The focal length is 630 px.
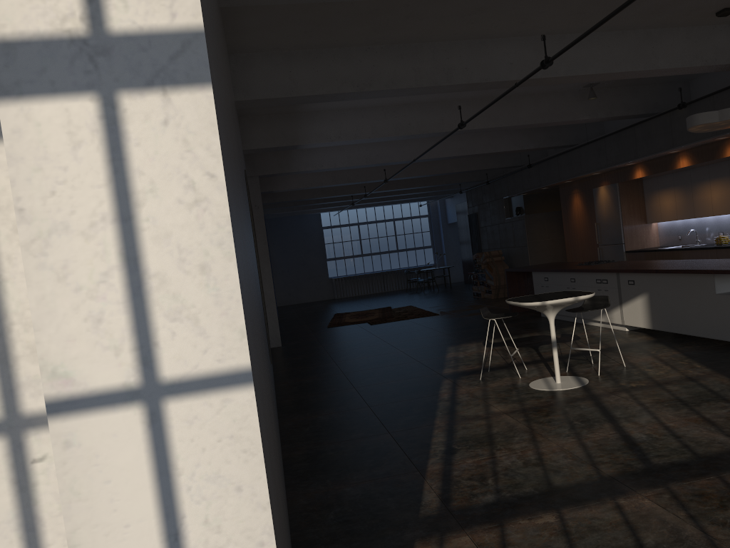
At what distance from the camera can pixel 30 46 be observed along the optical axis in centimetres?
122

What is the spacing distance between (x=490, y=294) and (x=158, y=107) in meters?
16.5

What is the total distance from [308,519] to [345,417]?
2445 mm

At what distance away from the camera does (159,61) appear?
4.18 ft

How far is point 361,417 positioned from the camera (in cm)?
641

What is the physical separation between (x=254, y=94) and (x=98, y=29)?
5955 mm

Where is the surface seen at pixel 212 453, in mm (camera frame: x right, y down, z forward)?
(-375, 345, 1317)

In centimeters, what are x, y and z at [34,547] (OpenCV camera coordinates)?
(-78, 57, 138)

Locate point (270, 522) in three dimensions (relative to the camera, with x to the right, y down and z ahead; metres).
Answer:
(-0.26, 0.50, 1.35)

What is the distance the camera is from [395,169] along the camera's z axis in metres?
16.1

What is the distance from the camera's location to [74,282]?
1253 millimetres

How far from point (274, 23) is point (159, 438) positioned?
5660 mm

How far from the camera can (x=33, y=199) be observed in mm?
1234

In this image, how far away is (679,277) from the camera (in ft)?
26.4

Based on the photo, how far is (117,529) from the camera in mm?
1284

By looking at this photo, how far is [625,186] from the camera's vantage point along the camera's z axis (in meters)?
12.9

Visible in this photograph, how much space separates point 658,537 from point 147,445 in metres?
2.88

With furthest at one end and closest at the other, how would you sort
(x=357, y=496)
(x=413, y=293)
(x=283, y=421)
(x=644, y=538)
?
(x=413, y=293) > (x=283, y=421) > (x=357, y=496) > (x=644, y=538)

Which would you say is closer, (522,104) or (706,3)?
(706,3)

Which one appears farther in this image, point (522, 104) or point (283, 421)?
point (522, 104)

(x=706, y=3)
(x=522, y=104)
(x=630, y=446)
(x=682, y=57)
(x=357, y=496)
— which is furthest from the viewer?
(x=522, y=104)

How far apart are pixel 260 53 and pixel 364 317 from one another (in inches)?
400

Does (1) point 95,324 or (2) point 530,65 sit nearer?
(1) point 95,324
